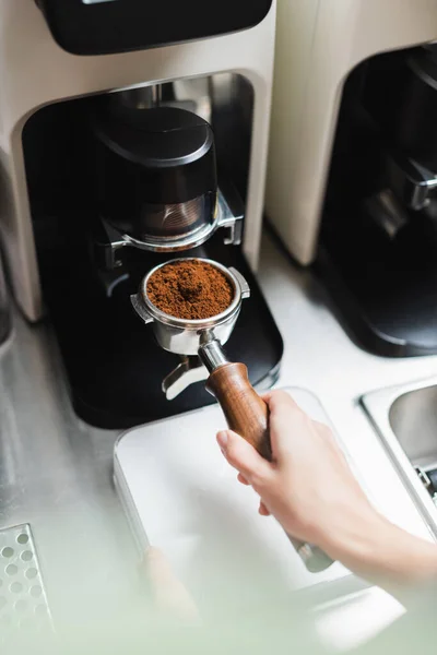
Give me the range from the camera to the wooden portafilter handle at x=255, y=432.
approximately 28.1 inches
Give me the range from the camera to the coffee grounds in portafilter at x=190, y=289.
approximately 30.4 inches
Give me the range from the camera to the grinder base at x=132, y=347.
approximately 34.0 inches
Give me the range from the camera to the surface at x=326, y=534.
approximately 27.0 inches
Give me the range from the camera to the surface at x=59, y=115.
approximately 32.2 inches
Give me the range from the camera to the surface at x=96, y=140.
approximately 30.1 inches
